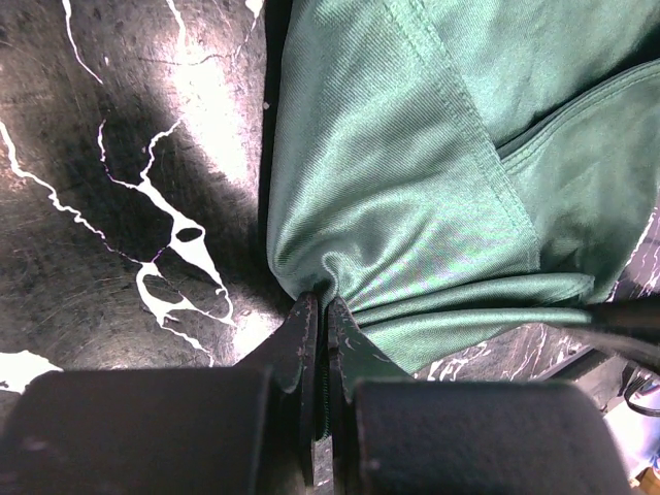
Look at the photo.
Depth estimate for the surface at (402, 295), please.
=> Approx. 16.9 centimetres
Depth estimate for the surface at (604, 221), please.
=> Approx. 22.1 centimetres
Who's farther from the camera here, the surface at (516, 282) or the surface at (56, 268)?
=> The surface at (516, 282)
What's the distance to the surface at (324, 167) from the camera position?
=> Approx. 12.0 centimetres
